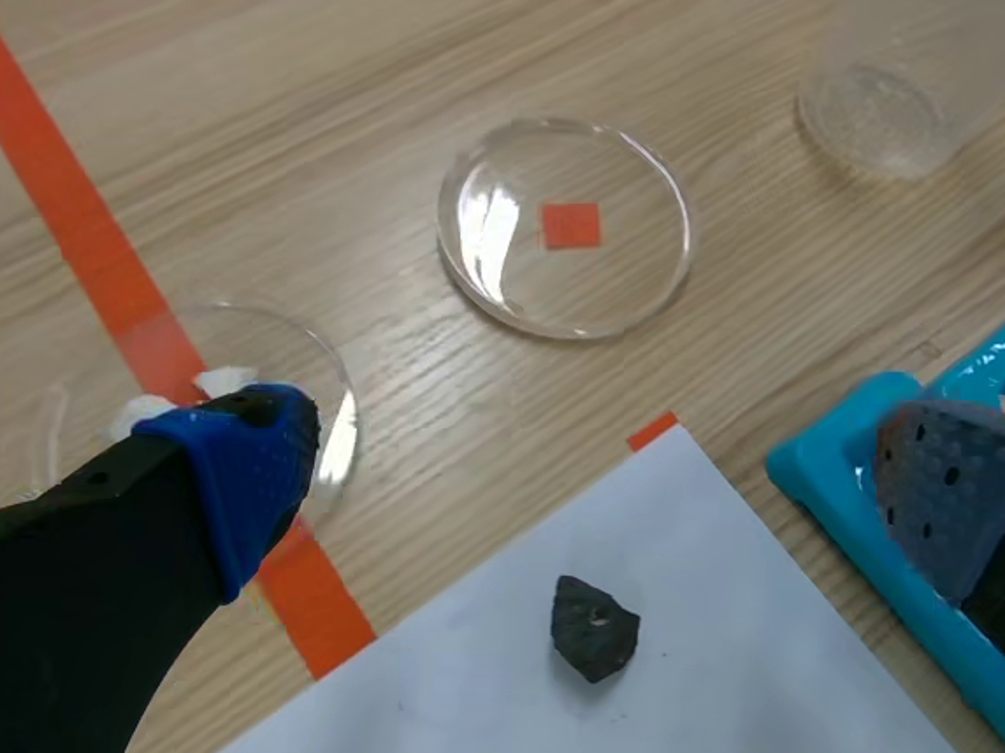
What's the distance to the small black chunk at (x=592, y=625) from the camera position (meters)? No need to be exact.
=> 0.18 meters
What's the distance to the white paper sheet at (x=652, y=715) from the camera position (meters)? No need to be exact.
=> 0.19 meters
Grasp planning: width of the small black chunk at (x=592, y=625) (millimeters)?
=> 26 millimeters
